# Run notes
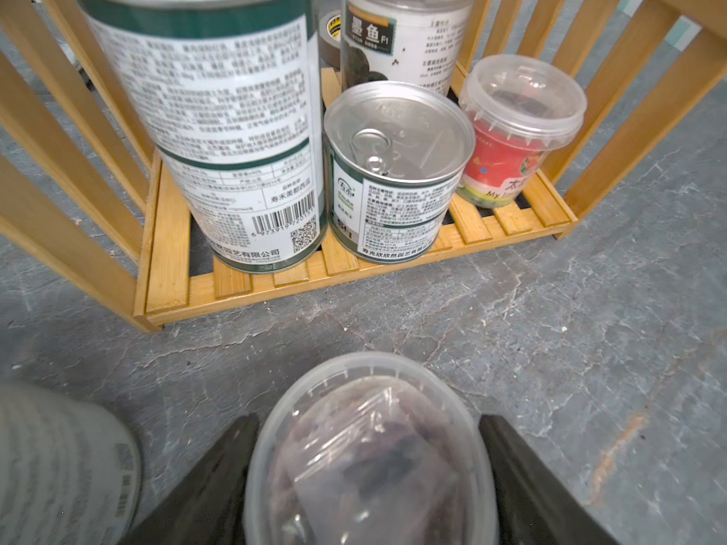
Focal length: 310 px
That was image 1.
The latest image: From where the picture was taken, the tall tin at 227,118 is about 4 in away.
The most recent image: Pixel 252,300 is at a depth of 7 in.
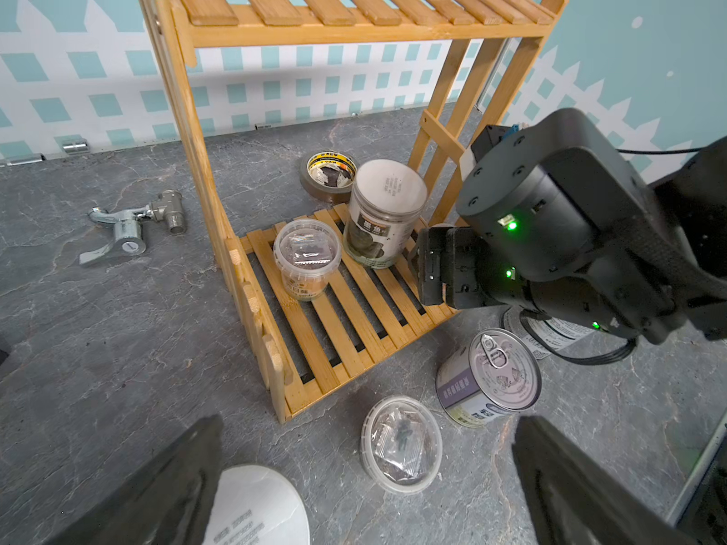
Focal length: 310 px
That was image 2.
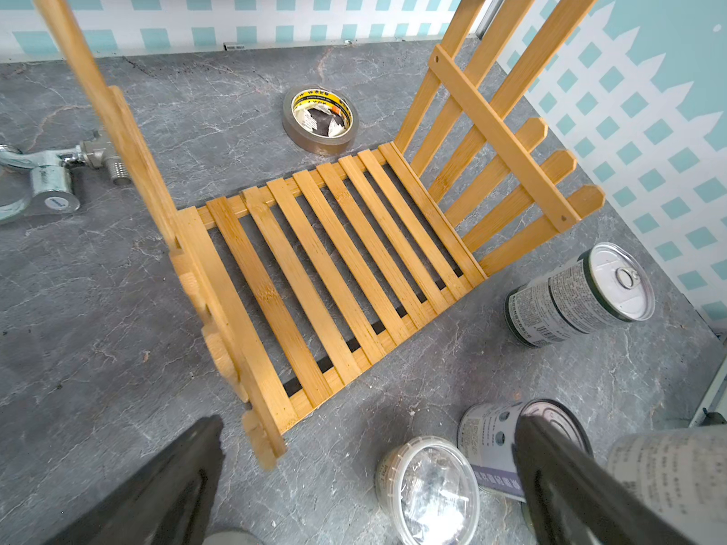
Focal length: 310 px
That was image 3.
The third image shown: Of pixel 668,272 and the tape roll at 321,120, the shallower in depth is the tape roll at 321,120.
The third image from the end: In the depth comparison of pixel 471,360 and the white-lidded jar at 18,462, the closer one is the white-lidded jar at 18,462.
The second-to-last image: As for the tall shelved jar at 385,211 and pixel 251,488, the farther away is the tall shelved jar at 385,211.
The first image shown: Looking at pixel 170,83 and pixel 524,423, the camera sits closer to pixel 170,83.
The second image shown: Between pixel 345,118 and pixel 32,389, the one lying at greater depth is pixel 345,118.
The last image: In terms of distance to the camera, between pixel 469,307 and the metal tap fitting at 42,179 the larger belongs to pixel 469,307.
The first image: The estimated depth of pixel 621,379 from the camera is 7 in.
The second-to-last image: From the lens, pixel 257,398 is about 12 in away.
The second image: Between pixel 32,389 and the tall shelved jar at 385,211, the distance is 14 in.
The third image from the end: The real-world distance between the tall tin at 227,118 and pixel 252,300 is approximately 4 in.
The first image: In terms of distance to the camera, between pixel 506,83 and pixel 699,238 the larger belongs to pixel 699,238.
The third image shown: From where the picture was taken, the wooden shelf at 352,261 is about 13 in away.
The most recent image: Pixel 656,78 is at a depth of 20 in.
